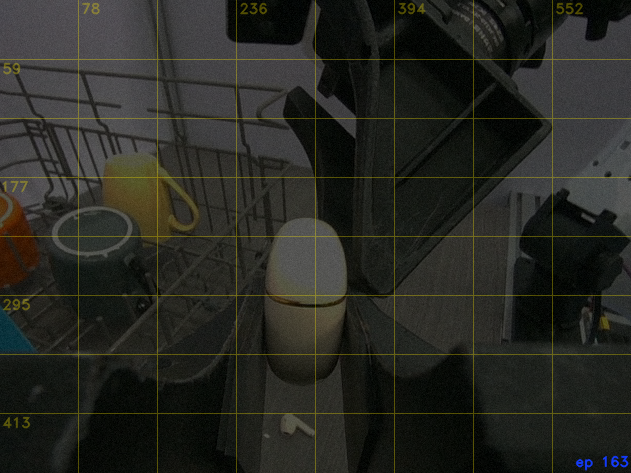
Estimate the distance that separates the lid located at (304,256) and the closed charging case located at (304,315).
1.5 cm
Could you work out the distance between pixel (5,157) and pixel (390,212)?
67.7 cm
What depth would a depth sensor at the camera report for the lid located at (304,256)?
10.3 cm
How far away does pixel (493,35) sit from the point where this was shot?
17.6 cm
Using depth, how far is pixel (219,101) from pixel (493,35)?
75.5 cm
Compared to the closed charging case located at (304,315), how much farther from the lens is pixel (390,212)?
3.2 cm
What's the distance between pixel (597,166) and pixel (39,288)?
61.4 cm
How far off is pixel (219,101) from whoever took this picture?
85.0 cm
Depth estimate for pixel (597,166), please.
38.9 cm
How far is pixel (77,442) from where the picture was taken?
3.0 cm
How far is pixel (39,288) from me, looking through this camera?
46.8 cm
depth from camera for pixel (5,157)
59.3 cm
